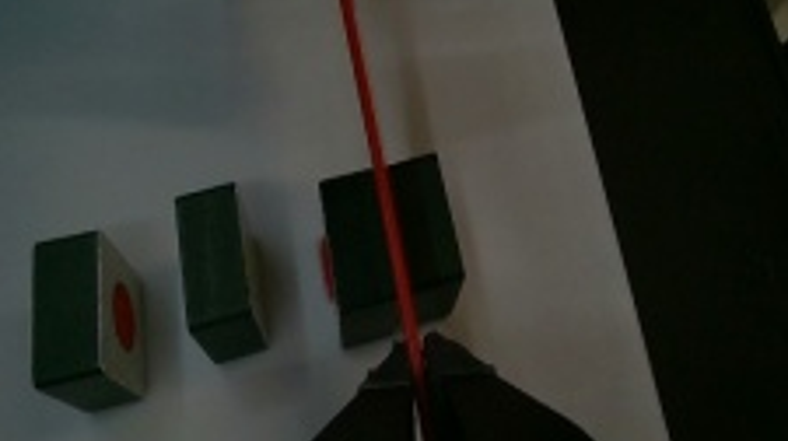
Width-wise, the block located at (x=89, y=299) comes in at 3.3 centimetres.
